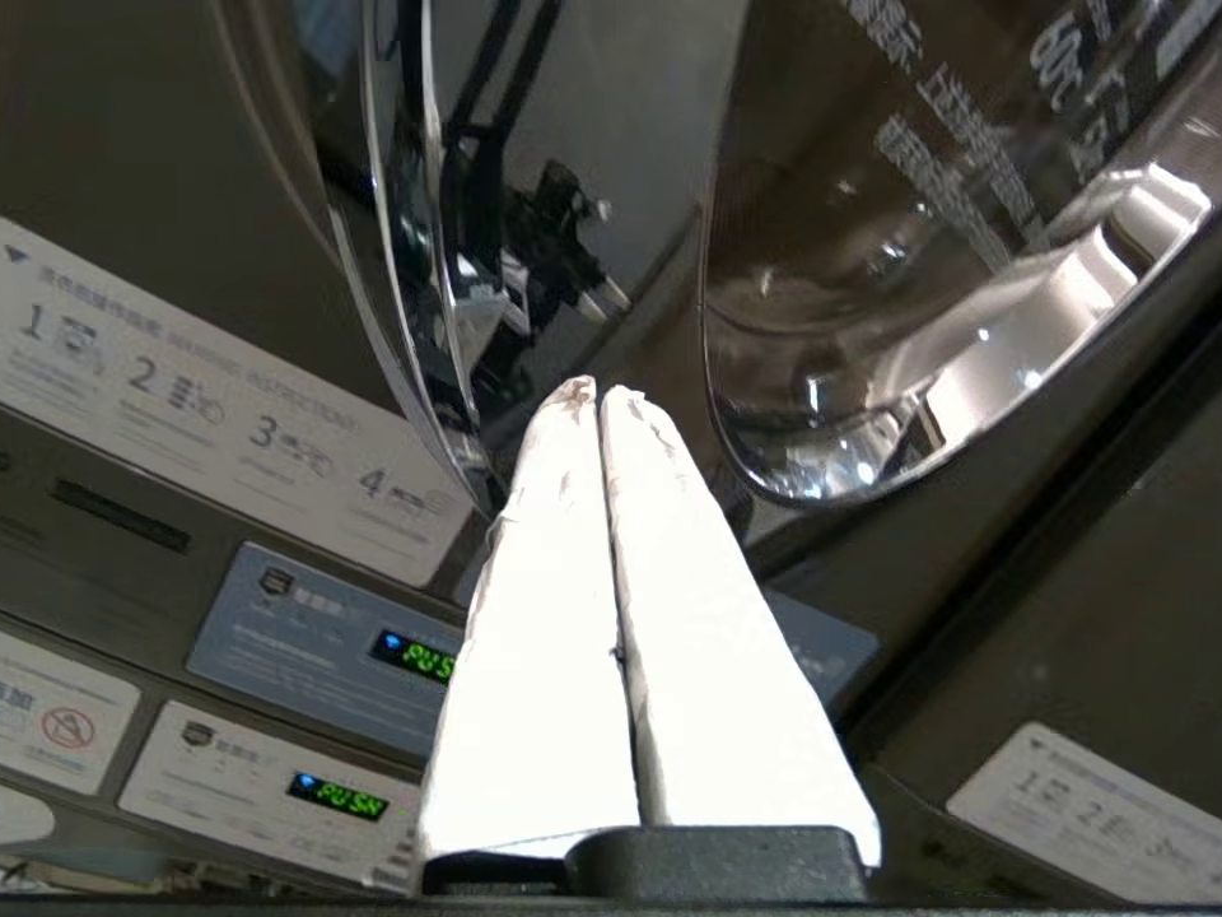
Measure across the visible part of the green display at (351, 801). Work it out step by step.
Actual span ≈ 6.8 cm
Edges: (292, 782), (384, 813)
Span in pixels = √((384 - 292)² + (813 - 782)²) = 97 px
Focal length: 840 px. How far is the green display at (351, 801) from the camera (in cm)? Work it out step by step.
Distance = focal length · actual span / span in pixels = 840 · 6.8 / 97 = 58.9 cm
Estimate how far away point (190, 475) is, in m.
0.462
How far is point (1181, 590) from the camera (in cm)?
53.8
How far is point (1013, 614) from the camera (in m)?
0.568
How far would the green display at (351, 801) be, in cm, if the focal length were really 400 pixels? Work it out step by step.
Distance = focal length · actual span / span in pixels = 400 · 6.8 / 97 = 28.0 cm
